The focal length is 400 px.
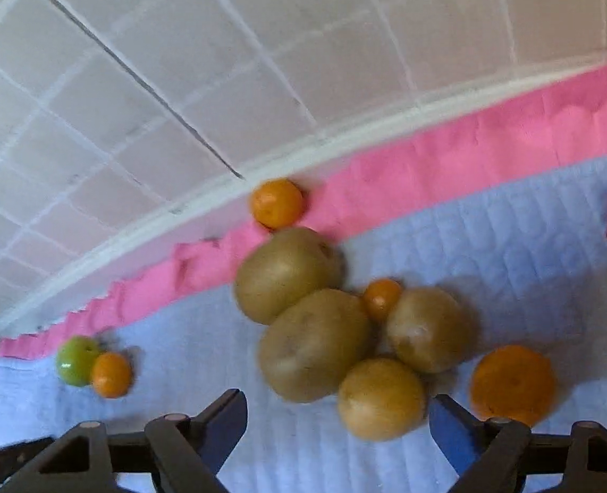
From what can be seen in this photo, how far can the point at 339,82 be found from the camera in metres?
0.24

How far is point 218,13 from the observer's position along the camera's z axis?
197 mm

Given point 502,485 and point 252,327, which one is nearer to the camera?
point 502,485

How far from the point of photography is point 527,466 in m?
0.07

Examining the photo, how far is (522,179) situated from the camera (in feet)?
0.69

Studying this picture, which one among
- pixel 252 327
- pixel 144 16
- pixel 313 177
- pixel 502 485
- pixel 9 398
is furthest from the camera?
pixel 9 398

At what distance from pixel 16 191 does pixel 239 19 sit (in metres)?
0.25

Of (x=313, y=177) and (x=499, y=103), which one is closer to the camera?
(x=499, y=103)

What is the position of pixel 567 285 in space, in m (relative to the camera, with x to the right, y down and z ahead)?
(0.137, 0.016, 0.172)

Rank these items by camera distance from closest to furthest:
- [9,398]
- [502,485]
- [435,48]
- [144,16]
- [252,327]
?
[502,485]
[144,16]
[435,48]
[252,327]
[9,398]

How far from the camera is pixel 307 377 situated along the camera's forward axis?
0.627 ft

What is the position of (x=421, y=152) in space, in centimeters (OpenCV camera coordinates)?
(7.9, -6.6, 25.7)

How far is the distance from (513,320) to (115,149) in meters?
0.29

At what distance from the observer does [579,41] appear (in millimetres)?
192

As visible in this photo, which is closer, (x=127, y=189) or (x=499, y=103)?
(x=499, y=103)

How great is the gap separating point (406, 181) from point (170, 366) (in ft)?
0.72

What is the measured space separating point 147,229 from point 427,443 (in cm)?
30.0

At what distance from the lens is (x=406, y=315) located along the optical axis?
18.0 centimetres

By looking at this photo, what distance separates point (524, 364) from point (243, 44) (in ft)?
0.76

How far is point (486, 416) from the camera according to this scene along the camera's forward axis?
15.0 centimetres

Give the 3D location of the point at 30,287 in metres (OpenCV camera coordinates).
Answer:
(-0.362, 0.038, 0.429)

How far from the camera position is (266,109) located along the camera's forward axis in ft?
0.86

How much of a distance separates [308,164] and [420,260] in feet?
0.37
